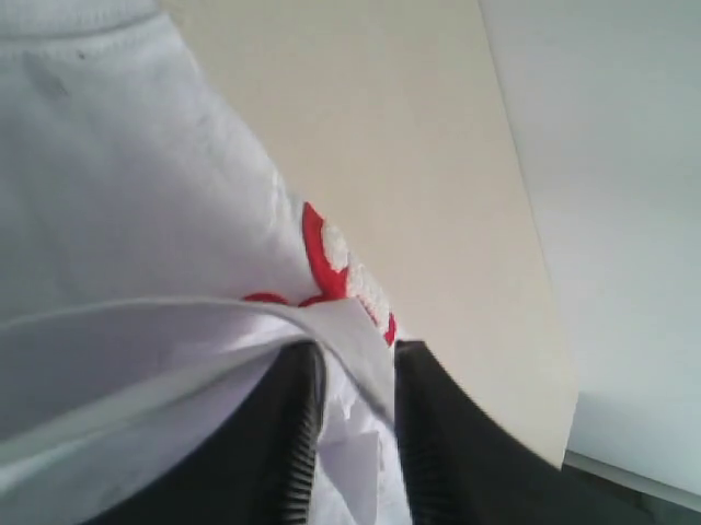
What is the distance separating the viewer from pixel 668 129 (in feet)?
1.25

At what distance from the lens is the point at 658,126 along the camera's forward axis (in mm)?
382

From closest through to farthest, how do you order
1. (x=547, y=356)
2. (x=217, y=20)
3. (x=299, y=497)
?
(x=299, y=497) < (x=217, y=20) < (x=547, y=356)

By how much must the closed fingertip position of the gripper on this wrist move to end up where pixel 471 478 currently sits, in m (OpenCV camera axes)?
(0.014, -0.002, -0.052)

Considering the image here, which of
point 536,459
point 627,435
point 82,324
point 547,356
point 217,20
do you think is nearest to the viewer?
point 536,459

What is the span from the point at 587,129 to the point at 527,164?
77 mm

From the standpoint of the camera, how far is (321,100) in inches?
9.90

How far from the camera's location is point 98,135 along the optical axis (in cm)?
15.8

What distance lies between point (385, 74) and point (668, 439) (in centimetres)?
84.5

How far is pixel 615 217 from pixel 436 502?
18.62 inches

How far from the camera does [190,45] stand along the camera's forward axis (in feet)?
0.61

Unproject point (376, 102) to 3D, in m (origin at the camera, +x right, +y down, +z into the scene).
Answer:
(0.015, -0.074, 0.292)

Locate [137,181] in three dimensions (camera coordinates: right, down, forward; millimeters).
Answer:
(-65, -18, 167)

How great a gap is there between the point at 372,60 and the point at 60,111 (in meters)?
0.17

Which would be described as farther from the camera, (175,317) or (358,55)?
(358,55)

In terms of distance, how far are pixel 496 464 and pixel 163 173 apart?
0.14m

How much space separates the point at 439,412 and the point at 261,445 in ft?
0.09

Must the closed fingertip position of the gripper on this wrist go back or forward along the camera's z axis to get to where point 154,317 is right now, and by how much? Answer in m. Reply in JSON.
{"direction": "forward", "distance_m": 0.043}

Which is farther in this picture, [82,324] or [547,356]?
[547,356]

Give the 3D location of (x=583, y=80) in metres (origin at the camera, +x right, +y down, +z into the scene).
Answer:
(0.165, -0.111, 0.383)

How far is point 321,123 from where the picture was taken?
254 millimetres

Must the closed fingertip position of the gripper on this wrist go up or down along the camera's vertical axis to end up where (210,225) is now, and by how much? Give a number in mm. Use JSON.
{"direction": "up", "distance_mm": 36}

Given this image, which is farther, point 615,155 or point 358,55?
point 615,155

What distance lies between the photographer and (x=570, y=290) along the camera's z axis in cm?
64.6

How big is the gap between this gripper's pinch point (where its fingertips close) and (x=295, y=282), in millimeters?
91

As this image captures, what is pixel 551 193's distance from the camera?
50.8 centimetres

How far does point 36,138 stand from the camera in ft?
0.47
